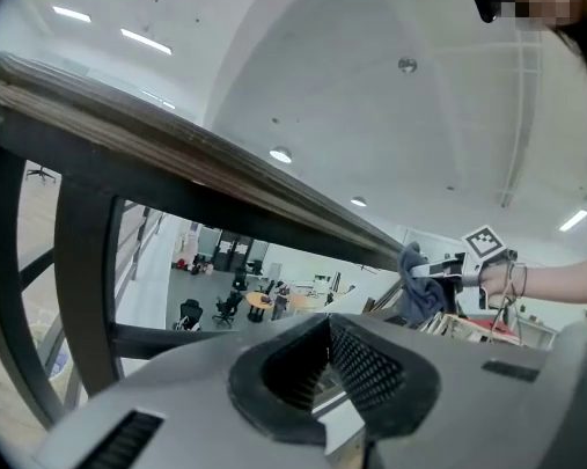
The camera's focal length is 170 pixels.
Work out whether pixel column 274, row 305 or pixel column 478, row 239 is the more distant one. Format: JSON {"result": "pixel column 274, row 305"}
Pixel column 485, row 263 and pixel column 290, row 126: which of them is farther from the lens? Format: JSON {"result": "pixel column 290, row 126"}
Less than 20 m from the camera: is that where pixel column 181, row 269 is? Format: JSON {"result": true}
